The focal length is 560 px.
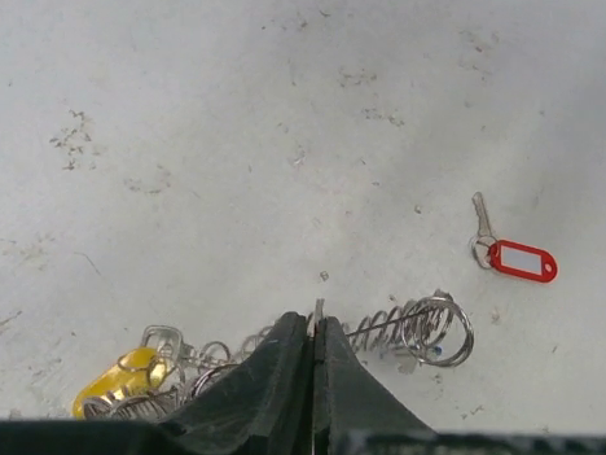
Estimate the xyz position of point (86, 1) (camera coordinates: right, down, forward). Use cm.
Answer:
(-13.4, -13.9, 36.2)

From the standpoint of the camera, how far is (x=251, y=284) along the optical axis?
0.311 metres

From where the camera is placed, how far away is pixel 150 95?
34.5 cm

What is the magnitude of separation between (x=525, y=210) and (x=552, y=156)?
0.054 m

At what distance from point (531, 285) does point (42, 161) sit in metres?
0.298

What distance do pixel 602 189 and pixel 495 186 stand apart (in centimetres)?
8.7

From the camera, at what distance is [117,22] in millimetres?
361

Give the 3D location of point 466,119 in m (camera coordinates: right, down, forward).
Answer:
(0.114, -0.074, 0.389)

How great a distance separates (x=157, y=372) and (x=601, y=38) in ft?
1.399

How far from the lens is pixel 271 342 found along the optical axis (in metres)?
0.117

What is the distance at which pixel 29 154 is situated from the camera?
12.41 inches

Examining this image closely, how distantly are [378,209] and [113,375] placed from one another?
17.8 centimetres

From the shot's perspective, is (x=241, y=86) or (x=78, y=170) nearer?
(x=78, y=170)

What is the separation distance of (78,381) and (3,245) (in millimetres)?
81

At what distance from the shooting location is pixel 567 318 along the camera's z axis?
1.126 feet

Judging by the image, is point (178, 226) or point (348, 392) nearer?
point (348, 392)

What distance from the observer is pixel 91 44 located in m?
0.351

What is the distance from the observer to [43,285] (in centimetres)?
28.9

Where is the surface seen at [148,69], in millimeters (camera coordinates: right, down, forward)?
(-94, -96, 353)

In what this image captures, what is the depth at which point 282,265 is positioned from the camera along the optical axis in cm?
31.9

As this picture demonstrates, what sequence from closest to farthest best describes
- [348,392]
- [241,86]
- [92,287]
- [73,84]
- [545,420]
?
[348,392] < [92,287] < [545,420] < [73,84] < [241,86]

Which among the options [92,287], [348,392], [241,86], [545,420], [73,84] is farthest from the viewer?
[241,86]

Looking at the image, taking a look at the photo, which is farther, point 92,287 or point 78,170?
point 78,170
